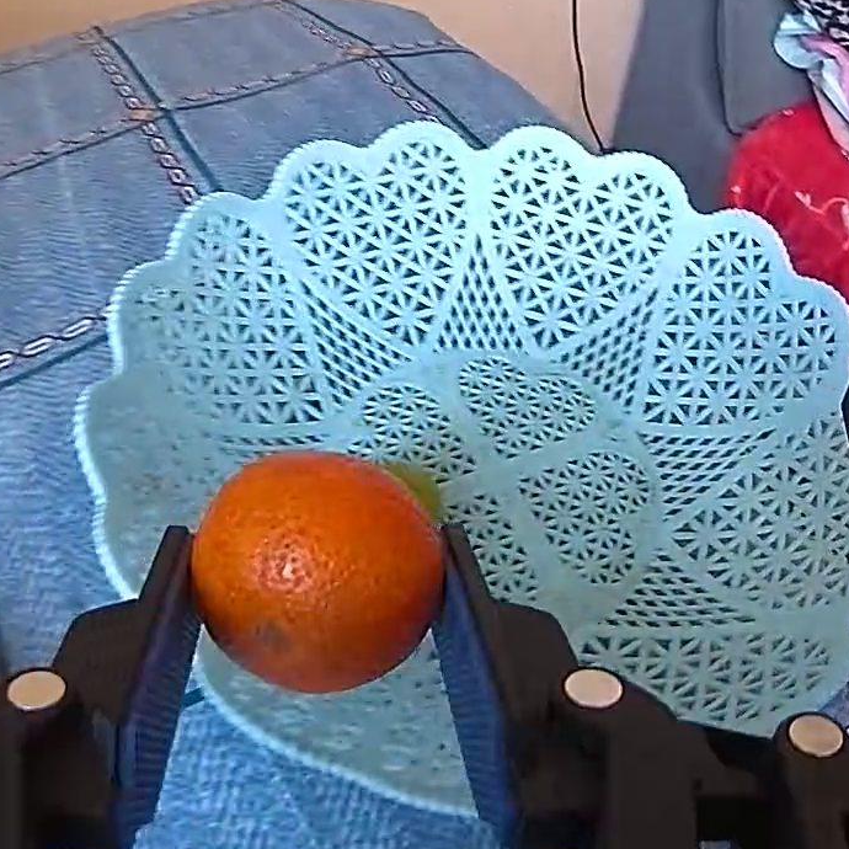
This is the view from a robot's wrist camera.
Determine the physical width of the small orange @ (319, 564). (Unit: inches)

approximately 1.4 inches

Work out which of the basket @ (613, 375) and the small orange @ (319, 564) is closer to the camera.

the small orange

